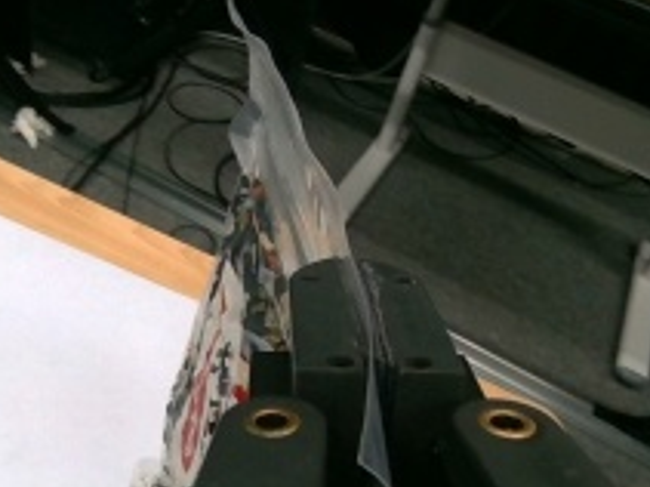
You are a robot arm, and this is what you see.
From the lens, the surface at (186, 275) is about 550 mm away.
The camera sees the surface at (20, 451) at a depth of 397 mm.
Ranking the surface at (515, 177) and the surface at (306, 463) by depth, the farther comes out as the surface at (515, 177).
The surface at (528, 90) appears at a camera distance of 1550 mm.
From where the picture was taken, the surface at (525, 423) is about 72 mm away.
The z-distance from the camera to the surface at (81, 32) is 1670 mm.
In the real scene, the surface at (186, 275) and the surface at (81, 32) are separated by 1340 mm, point to point.
